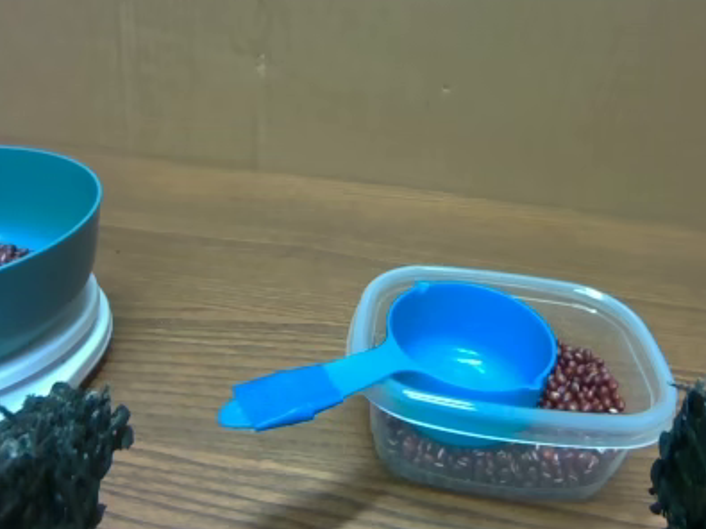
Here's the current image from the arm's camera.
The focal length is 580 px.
**Question:** how far is the small blue plastic scoop off the gripper centerline, left or right in millimetres?
**Answer:** 39 millimeters right.

**Question:** Could you estimate how far the small blue plastic scoop is from the camera in millimetres?
**Answer:** Around 332 millimeters.

